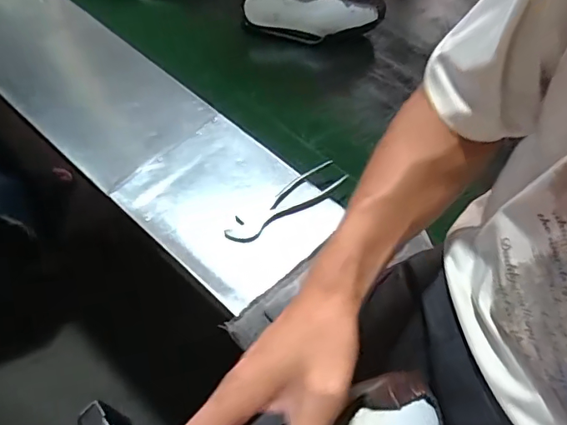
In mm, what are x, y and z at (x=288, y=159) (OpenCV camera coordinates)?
(7, -84, 780)

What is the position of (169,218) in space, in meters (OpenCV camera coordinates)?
(-0.158, 0.008, 0.688)

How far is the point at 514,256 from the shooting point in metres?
0.352

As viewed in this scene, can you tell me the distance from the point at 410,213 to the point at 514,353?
0.123 meters

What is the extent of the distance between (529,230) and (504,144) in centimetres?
10.2

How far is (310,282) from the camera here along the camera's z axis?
1.110 ft

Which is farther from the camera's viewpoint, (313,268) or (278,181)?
(278,181)

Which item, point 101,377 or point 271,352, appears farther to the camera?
point 101,377

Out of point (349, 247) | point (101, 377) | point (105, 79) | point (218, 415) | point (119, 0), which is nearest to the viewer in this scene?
point (218, 415)

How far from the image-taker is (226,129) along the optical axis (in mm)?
784

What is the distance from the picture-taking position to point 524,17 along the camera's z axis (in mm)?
315

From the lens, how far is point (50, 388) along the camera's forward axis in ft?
4.165

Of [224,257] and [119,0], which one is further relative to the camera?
[119,0]

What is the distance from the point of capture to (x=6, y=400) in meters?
1.232

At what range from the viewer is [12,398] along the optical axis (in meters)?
1.239

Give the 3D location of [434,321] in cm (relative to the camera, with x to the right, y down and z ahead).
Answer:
(13.1, 9.5, 43.2)

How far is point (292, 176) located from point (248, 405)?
47.1 cm

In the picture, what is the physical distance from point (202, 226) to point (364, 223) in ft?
1.229

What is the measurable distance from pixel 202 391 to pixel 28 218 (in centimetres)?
65.0

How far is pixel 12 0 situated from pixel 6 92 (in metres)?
0.250

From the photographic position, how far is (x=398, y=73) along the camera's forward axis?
0.862 m

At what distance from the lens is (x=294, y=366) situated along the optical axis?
0.300 metres

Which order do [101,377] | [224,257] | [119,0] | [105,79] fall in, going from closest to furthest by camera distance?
1. [224,257]
2. [105,79]
3. [119,0]
4. [101,377]
